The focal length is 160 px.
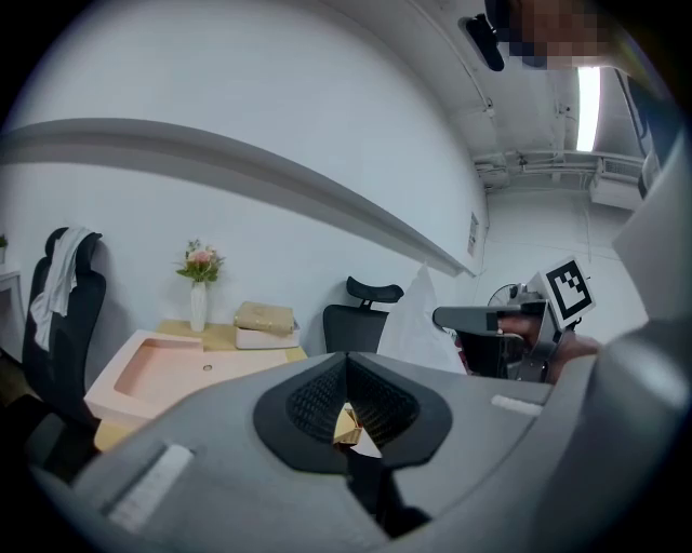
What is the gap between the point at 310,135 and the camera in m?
0.590

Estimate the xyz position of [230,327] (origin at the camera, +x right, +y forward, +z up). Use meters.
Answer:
(-0.550, 0.655, -0.251)

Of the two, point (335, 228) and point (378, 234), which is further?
point (378, 234)

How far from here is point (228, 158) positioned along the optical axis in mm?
547

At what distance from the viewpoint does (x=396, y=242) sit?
126.0 cm

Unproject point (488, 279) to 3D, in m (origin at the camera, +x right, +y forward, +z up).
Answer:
(2.521, 2.396, -0.080)

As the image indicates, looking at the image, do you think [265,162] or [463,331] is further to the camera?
[265,162]

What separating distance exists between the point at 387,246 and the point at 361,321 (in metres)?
0.595

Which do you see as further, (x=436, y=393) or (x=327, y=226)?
(x=327, y=226)

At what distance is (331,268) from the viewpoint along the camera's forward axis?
96.1cm

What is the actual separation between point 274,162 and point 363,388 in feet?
2.698

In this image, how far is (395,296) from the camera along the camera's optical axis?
3.249ft

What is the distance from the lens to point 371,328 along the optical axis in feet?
3.194

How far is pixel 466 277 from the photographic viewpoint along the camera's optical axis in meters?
2.397

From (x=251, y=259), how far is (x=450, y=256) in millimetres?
1844

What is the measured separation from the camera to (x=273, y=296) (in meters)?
0.791

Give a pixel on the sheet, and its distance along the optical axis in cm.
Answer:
(416,323), 19.1 cm

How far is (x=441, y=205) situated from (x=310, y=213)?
4.036 ft
